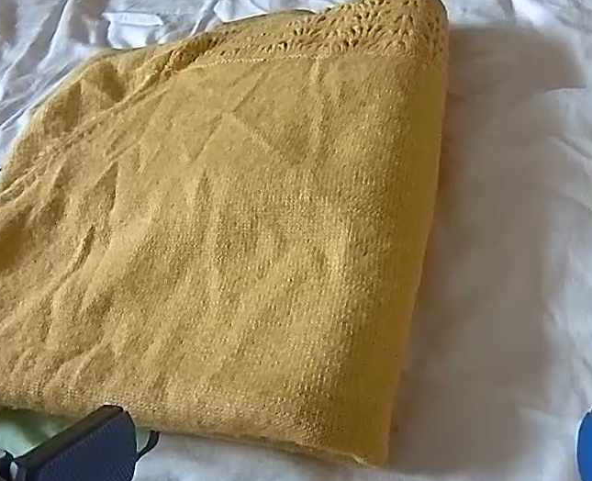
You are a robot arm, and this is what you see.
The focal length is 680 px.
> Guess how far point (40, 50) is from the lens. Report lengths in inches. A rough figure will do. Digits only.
18
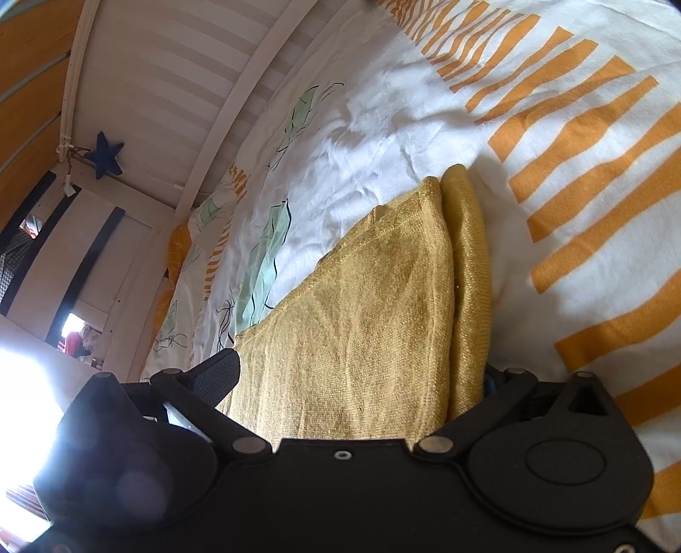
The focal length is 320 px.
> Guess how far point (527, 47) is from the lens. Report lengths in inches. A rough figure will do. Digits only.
5
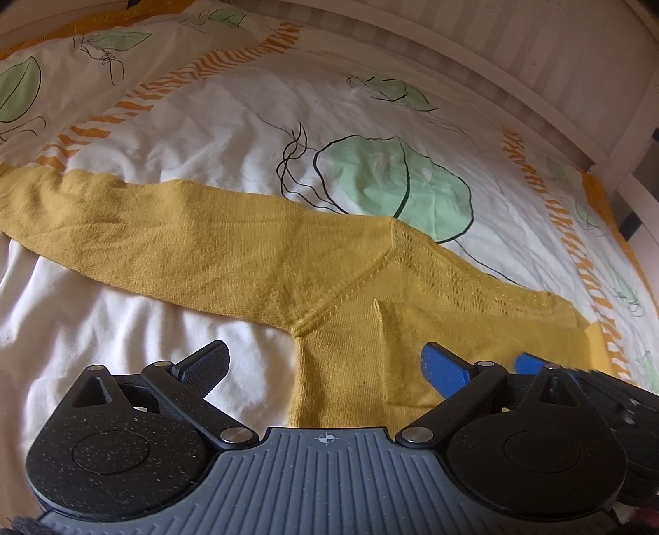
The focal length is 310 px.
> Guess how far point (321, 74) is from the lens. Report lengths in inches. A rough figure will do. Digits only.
25
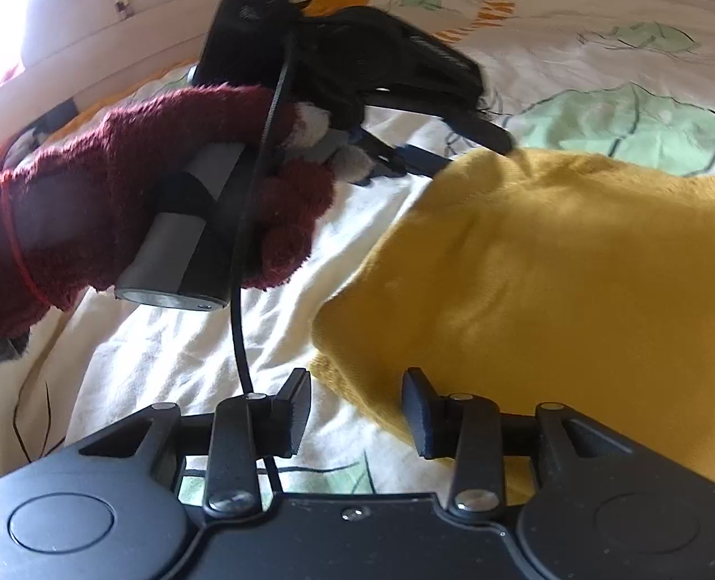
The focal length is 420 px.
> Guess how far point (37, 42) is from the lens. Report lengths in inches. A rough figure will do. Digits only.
21
